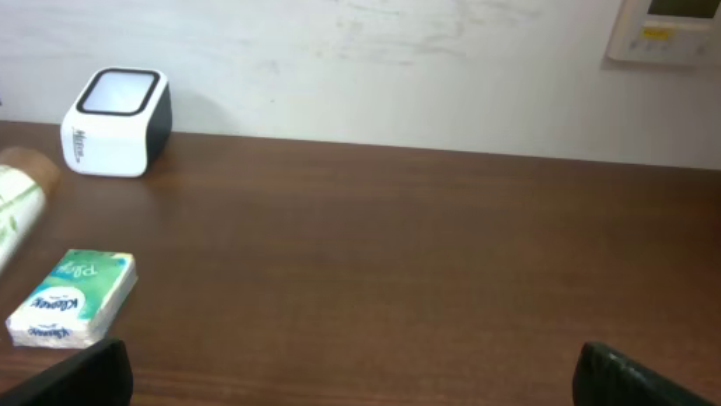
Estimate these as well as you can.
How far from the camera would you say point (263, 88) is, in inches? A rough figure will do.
roughly 23 inches
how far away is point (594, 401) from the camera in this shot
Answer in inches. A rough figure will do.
roughly 3 inches
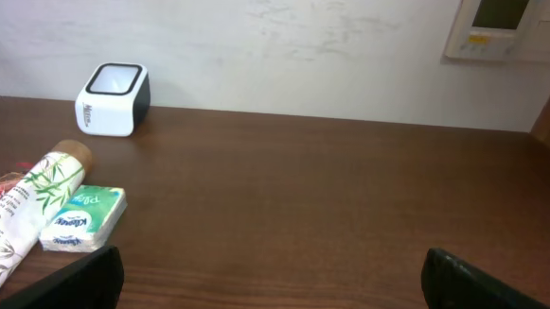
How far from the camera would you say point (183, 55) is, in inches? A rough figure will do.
roughly 22 inches
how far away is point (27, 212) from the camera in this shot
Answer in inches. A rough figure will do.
roughly 11 inches
